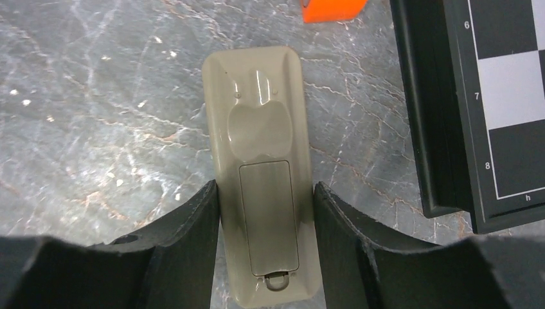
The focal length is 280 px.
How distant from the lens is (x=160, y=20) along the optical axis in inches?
5.88

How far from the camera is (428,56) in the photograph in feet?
0.495

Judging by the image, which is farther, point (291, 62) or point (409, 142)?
point (409, 142)

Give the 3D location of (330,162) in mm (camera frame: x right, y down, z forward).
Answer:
(35, 4, 165)

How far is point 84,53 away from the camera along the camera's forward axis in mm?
144

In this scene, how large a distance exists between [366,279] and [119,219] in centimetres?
13.1

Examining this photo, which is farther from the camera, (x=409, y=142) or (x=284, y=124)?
(x=409, y=142)

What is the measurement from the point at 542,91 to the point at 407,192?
0.084 m

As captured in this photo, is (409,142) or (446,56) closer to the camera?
(446,56)

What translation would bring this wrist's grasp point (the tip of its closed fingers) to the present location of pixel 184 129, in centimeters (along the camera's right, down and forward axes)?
(-4.6, -3.1, 0.3)

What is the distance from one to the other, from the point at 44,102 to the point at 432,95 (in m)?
0.207

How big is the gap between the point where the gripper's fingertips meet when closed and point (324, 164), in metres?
0.038

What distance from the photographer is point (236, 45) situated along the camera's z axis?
15.6 centimetres

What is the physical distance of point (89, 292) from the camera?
1.80 inches

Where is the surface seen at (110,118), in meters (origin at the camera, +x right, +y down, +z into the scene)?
(-0.085, -0.020, 0.146)

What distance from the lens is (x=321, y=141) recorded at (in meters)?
0.164

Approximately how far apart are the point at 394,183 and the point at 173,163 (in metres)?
0.132

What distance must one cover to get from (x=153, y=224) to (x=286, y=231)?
67mm

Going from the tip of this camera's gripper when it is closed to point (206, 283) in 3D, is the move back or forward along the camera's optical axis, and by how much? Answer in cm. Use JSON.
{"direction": "back", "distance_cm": 3.7}

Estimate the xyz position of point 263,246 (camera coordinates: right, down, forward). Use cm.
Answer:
(-0.4, 4.4, 13.6)

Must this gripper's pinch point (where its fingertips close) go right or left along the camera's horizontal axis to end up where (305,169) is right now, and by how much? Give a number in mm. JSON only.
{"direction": "right", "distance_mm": 19}

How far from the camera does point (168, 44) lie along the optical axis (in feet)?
0.493

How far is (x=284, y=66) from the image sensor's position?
5.25 inches

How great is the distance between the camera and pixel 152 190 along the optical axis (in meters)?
0.150

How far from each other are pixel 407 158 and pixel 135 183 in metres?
0.160
